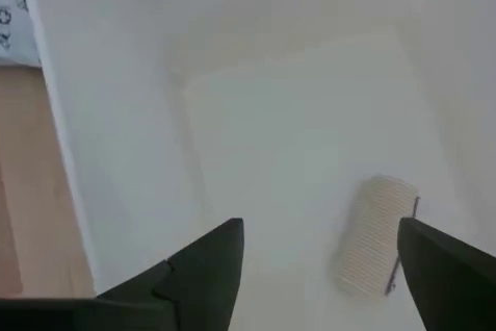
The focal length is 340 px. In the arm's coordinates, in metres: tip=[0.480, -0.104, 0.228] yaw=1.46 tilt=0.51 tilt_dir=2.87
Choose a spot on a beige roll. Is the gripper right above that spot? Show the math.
Beige roll: pixel (373, 236)
Spot straight below the gripper: (279, 224)
Offset right in the image ~ 0.084 m
Offset up in the image ~ -0.011 m
Image right, in the arm's axes = (cos(yaw), sin(yaw)) = (cos(1.46), sin(1.46)) = (0.111, 0.994)
Image up, in the arm's axes = (-sin(yaw), cos(yaw)) = (-0.994, 0.111)
Move = offset right * image right + offset up * image up = 0.084 * (0.111, 0.994) + (-0.011) * (-0.994, 0.111) = (0.020, 0.082) m
Target = tip + move = (0.480, -0.104) + (0.020, 0.082) = (0.500, -0.022) m
Distance to move = sqrt(0.020**2 + 0.082**2) = 0.084 m
Lined up (within 0.02 m)? 0.084 >= 0.02, so no
